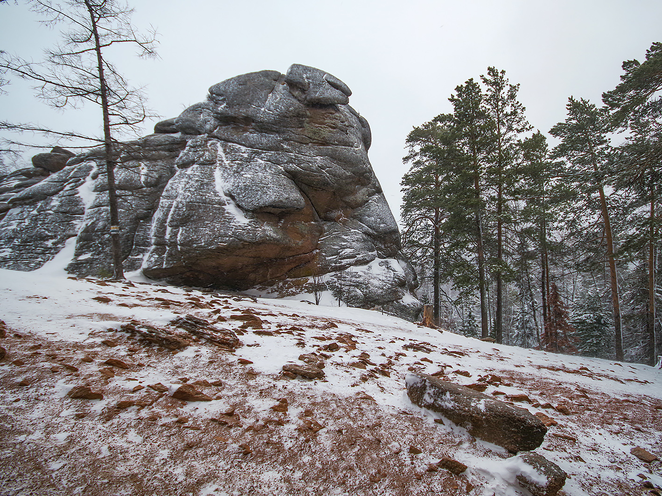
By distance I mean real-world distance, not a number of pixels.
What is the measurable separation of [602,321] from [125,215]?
31.3 meters

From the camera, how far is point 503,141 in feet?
38.2

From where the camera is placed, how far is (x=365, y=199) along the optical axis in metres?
15.9

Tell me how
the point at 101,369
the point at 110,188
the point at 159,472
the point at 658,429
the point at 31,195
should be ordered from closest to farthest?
the point at 159,472, the point at 101,369, the point at 658,429, the point at 110,188, the point at 31,195

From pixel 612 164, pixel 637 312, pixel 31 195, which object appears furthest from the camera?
pixel 637 312

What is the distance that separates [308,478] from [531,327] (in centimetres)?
2951

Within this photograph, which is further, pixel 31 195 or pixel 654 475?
pixel 31 195

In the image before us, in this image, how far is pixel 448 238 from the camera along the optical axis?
50.4ft

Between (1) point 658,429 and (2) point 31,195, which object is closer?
(1) point 658,429

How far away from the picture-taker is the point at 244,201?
37.9ft

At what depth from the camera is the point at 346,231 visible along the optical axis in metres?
14.4

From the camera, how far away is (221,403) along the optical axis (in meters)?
2.42

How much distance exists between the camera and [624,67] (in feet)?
27.6

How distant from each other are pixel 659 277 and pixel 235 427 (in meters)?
17.9

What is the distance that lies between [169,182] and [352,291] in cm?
990

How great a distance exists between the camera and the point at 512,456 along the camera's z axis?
2.11 meters

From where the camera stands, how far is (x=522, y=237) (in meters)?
12.2

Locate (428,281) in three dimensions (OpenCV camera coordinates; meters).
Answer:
(7.41, 2.53, 19.81)

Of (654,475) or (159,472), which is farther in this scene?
(654,475)

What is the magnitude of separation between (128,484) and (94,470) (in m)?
0.25

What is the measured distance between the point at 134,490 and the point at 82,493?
231mm

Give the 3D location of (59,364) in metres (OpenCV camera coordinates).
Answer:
(-2.63, 1.13, 2.55)

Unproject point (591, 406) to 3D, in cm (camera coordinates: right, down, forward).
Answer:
(356, 217, 353)
